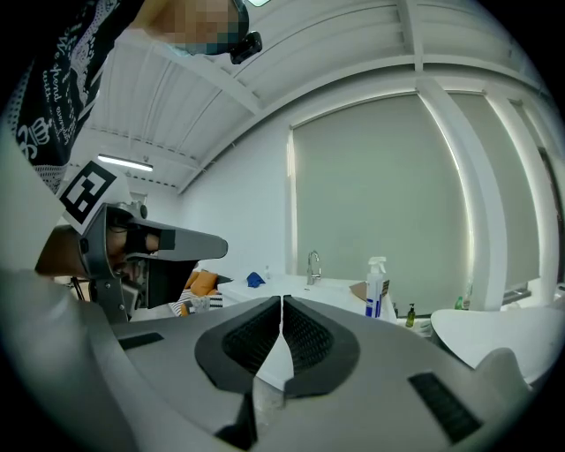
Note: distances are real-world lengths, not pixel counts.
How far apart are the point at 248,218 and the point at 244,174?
2.120 ft

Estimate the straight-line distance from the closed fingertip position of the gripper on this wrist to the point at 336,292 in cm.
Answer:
82.1

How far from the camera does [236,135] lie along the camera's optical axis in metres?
1.67

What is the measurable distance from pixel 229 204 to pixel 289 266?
3.926 ft

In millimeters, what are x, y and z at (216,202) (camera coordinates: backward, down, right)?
(-1983, -456, -1099)

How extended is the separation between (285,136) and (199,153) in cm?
199.5

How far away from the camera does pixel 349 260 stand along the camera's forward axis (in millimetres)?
1004

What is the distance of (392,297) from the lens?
0.77m

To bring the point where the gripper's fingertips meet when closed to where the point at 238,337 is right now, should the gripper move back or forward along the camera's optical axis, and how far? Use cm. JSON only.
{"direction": "back", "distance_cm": 4.8}

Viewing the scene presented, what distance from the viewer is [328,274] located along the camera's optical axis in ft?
3.57

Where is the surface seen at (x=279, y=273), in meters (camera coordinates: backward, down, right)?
(-1.175, 0.396, -0.041)

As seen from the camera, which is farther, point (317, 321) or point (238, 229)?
point (238, 229)

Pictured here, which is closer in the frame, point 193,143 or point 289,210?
point 289,210

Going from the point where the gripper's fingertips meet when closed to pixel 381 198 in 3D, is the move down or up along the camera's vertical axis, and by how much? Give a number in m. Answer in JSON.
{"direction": "up", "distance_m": 0.311}

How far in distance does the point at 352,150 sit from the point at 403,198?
62.3 cm

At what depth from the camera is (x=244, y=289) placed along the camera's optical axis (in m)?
0.86

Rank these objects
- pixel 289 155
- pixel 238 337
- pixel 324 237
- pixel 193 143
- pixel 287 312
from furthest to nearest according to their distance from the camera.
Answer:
pixel 193 143 > pixel 289 155 > pixel 324 237 > pixel 287 312 > pixel 238 337

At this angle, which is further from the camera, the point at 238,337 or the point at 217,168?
the point at 217,168

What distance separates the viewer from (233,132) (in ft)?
5.31

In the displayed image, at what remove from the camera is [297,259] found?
127.5 cm

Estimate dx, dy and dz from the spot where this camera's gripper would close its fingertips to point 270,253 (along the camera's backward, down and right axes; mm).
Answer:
(-1148, 175, -121)

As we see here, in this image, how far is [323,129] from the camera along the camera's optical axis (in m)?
1.21

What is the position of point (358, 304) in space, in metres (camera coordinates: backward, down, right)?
(-0.549, 0.367, 0.373)

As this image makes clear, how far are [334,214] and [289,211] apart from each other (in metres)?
0.42

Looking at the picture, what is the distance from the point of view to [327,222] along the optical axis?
3.727 ft

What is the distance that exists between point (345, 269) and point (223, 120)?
8.186 feet

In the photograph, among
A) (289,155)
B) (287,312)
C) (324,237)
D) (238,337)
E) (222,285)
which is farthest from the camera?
(289,155)
